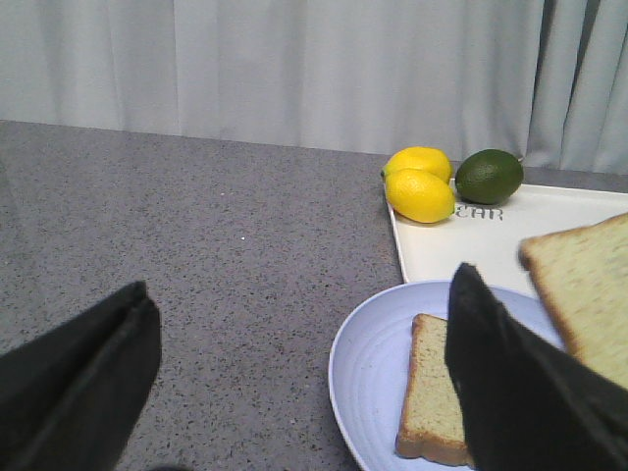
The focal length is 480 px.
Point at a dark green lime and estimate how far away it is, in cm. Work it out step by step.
Pixel: (489, 176)
Opposite edges: (489, 149), (489, 203)
Size in the image = 203 - 149 = 54 px
Physical size ≈ 6.6 cm
Depth = focal length · physical size / size in the image = 480 · 6.6 / 54 = 58.7 cm
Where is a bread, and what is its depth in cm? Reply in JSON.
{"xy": [576, 267], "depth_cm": 19.5}
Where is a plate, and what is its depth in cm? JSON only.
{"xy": [367, 373], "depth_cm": 34.1}
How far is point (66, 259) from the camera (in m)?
0.445
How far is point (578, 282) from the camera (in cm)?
19.2
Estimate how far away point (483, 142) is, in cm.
73.2
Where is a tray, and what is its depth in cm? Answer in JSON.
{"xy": [483, 235], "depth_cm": 53.8}
